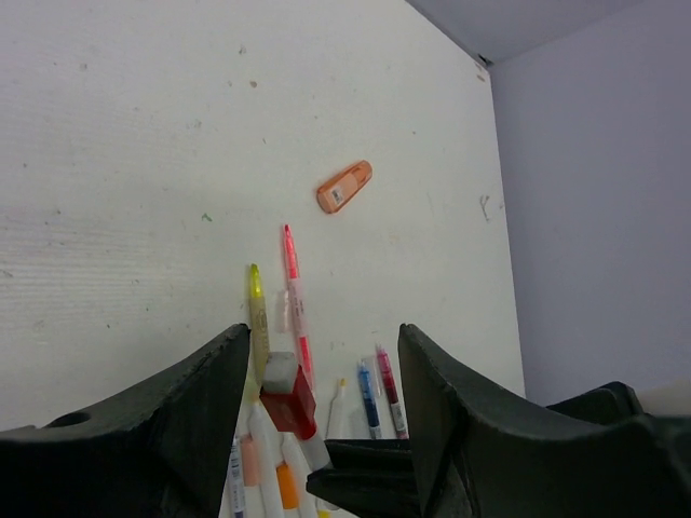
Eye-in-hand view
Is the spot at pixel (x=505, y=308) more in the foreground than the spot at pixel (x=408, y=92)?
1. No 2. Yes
1. No
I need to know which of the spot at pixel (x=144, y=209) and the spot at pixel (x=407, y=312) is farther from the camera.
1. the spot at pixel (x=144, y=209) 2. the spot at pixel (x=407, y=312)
2. the spot at pixel (x=407, y=312)
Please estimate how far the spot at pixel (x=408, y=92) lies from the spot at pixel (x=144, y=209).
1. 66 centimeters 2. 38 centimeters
2. 38 centimeters
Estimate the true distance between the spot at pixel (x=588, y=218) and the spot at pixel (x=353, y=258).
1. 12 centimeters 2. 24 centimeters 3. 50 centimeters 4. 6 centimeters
3. 50 centimeters
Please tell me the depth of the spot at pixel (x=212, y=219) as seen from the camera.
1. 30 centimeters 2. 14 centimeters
1. 30 centimeters
